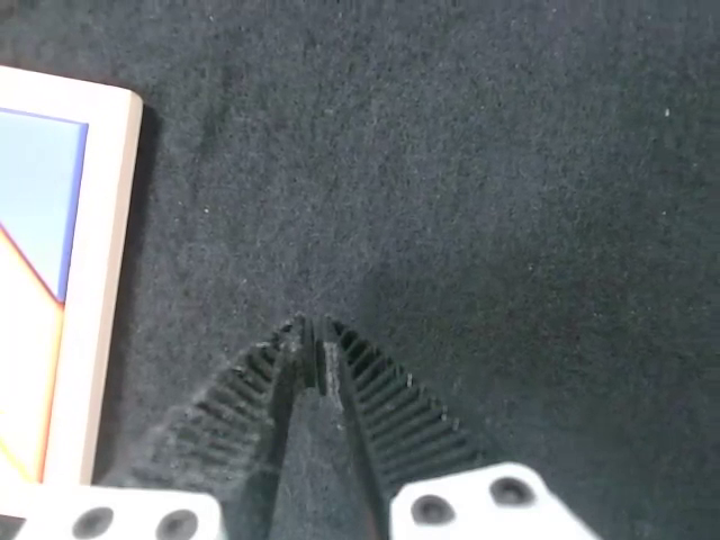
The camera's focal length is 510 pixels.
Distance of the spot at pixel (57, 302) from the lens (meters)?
0.136 meters.
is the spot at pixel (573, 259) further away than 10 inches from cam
Nope.
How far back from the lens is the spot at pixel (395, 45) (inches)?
5.7 inches.
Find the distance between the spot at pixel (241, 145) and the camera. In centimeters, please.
14.5 centimeters.
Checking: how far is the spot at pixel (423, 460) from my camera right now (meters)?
0.084 meters.
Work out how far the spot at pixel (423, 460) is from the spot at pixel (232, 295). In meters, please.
0.082 meters.
